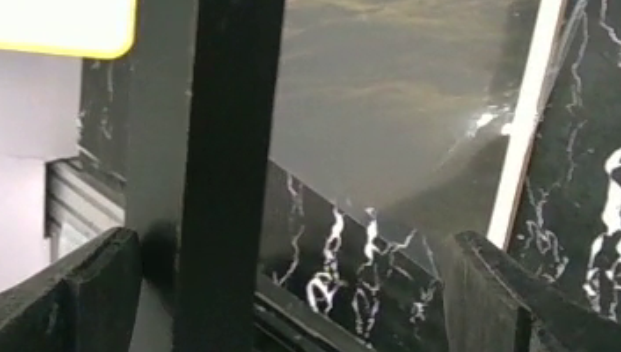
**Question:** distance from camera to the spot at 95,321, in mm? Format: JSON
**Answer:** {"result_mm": 120}

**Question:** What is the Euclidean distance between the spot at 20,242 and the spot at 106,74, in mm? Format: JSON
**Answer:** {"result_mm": 246}

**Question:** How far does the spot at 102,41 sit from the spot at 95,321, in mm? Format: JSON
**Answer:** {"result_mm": 611}

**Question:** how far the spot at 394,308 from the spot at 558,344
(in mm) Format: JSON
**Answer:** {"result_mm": 475}

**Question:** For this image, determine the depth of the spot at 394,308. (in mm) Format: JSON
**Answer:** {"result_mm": 555}

